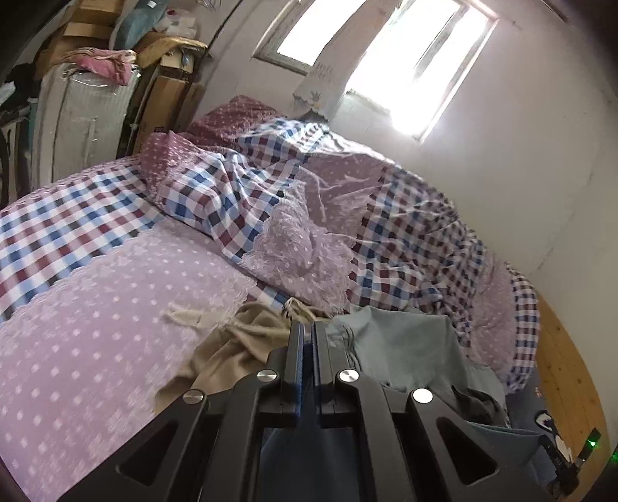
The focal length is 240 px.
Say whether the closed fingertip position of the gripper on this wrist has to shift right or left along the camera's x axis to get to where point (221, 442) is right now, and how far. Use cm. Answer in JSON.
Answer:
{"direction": "left", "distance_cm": 2.2}

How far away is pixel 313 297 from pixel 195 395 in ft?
1.341

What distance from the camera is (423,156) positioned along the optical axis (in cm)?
94.0

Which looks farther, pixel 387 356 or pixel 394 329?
pixel 394 329

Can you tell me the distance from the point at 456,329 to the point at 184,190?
32.67 inches

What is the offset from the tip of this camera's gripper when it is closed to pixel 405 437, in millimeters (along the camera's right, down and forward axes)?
(35, 23, -70)

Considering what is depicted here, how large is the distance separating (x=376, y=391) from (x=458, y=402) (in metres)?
0.600

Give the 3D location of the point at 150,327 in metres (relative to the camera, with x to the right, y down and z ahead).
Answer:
(-0.207, 0.080, 0.266)

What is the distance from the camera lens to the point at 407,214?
641 millimetres

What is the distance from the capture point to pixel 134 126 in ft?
2.441

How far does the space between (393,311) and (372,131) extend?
2.765 feet

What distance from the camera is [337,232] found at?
1.972ft

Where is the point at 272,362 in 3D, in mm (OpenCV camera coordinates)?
(-13, 38, 91)

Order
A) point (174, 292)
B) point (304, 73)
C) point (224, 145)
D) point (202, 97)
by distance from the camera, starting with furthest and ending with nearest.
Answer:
point (202, 97) → point (304, 73) → point (224, 145) → point (174, 292)

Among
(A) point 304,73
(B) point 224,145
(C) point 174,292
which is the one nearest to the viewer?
(C) point 174,292

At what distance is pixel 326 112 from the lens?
851mm

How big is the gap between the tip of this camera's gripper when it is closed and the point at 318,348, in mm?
30

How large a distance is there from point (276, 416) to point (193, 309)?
1.004 feet

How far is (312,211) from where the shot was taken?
597 millimetres

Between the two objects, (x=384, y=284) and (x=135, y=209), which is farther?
(x=384, y=284)

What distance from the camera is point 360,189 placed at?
646 millimetres

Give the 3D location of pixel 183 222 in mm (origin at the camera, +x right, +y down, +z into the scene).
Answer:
(-254, -97, 451)

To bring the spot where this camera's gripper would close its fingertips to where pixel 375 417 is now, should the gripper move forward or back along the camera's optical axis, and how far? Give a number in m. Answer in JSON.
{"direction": "back", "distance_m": 0.073}

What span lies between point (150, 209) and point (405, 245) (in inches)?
26.10

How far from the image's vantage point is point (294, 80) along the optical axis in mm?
864

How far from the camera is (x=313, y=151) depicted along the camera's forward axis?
0.640m

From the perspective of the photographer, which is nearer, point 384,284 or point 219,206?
point 219,206
